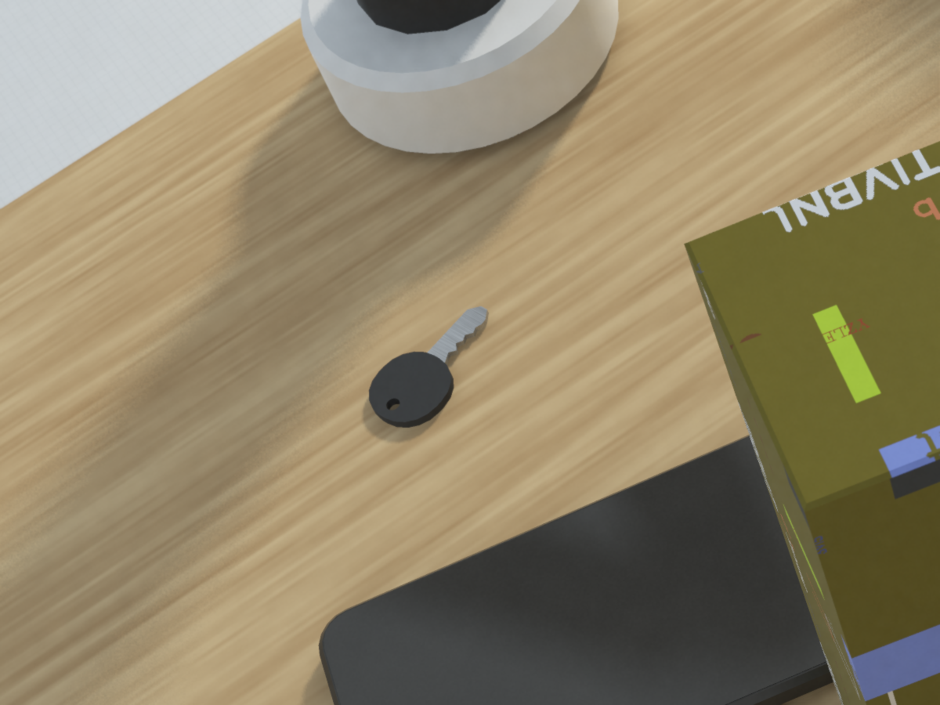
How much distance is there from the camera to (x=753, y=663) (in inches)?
19.90

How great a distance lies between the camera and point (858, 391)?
0.340 metres

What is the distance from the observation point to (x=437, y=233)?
2.068ft

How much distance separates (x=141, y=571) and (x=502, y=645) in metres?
0.115

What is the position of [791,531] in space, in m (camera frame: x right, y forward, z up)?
(0.060, 0.400, -0.033)

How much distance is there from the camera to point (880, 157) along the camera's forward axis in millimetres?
598

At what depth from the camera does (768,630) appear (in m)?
0.510

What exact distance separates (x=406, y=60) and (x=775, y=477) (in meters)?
0.279

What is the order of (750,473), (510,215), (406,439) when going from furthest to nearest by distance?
1. (510,215)
2. (406,439)
3. (750,473)

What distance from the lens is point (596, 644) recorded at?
521 mm

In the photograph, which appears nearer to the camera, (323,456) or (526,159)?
(323,456)

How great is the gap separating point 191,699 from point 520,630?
3.61 inches

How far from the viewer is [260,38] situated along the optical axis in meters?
2.057

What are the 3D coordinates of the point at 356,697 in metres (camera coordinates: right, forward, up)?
(-0.028, 0.532, -0.086)

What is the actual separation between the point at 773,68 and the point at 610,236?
7.3 cm

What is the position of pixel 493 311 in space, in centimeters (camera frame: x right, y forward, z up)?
(0.7, 60.6, 1.2)

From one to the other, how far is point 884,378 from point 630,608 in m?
0.195

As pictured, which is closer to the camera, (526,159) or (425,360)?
(425,360)

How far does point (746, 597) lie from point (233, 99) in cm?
26.7

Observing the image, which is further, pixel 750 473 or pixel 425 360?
pixel 425 360

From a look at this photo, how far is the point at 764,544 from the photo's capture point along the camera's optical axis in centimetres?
52.4

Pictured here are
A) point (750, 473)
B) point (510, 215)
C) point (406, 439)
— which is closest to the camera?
point (750, 473)

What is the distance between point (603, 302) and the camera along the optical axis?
59.6 cm
